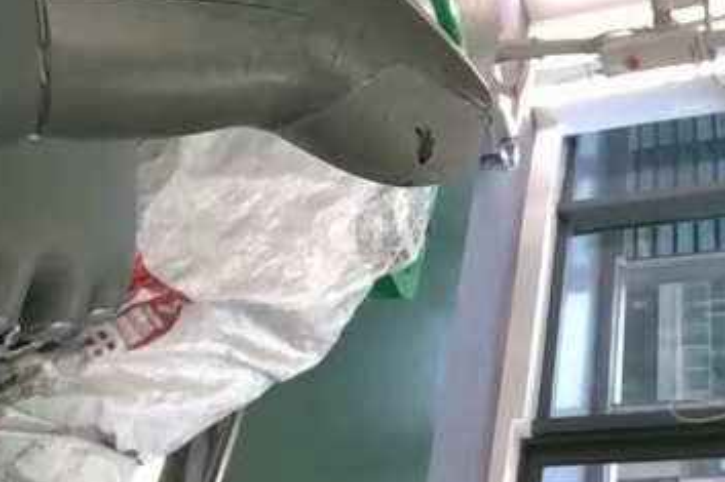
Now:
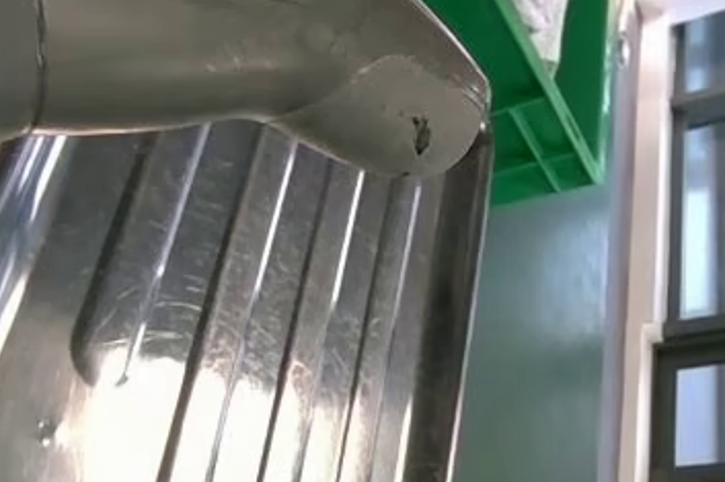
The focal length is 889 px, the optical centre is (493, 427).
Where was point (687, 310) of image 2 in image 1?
[559, 408]
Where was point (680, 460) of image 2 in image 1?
out of view
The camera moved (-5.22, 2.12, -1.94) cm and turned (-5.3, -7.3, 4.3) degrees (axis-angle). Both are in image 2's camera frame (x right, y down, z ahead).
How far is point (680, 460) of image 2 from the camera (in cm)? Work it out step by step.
Same point in image 1: out of view, so can't triangulate
Depth ≈ 323.4 cm
